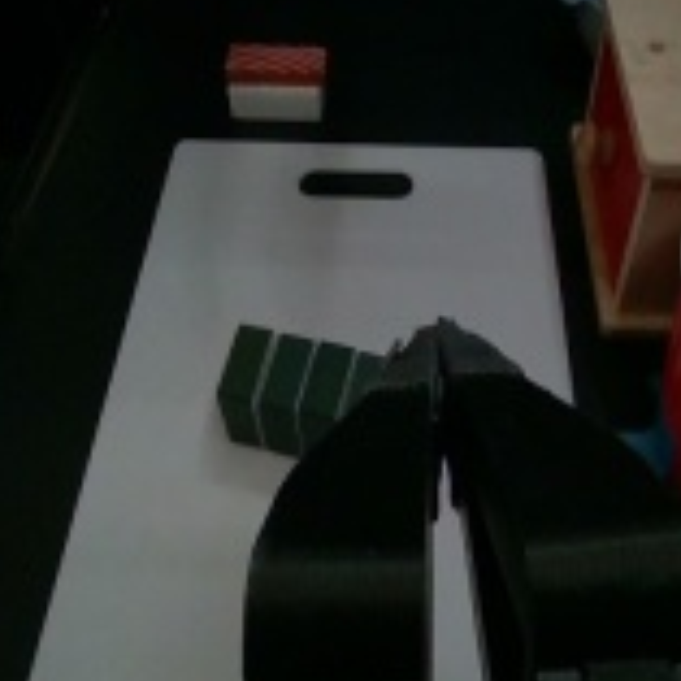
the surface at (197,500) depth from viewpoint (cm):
38.9
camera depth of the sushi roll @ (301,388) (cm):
37.6
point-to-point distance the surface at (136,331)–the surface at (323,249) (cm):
12.9
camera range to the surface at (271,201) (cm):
50.8
